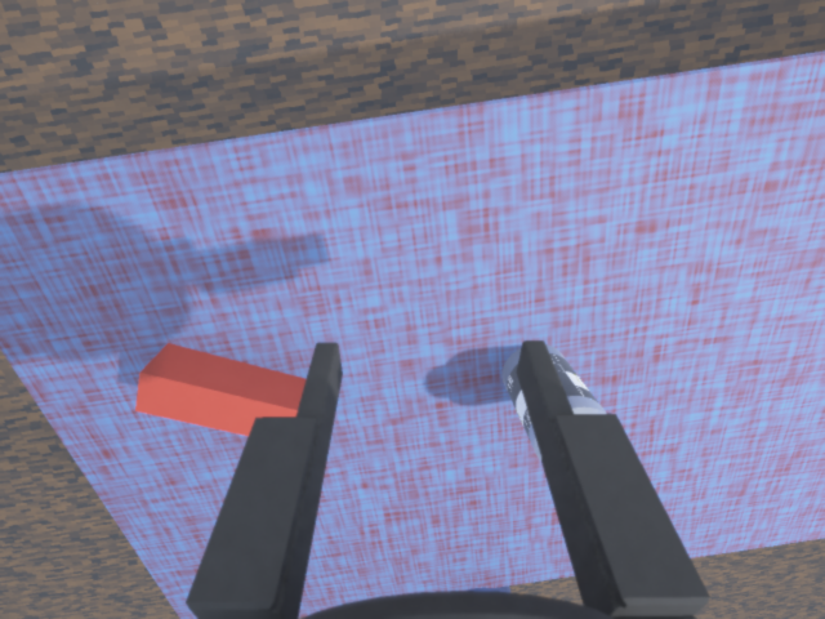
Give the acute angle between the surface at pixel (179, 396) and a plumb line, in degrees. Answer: 90 degrees.
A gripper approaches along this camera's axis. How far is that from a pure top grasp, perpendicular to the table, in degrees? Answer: 25 degrees.
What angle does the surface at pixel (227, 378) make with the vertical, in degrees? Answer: 0 degrees.
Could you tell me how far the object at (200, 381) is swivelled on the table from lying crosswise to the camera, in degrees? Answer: 20 degrees.
